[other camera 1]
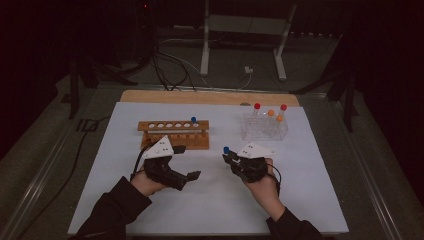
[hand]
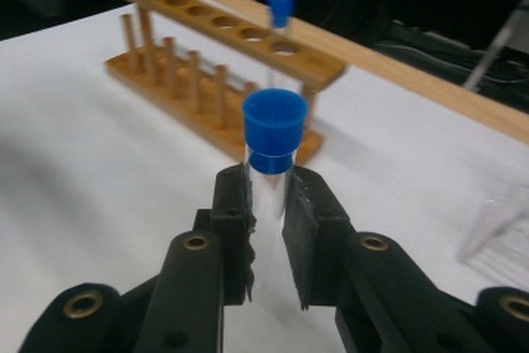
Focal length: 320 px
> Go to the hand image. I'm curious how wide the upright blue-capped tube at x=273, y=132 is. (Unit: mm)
11
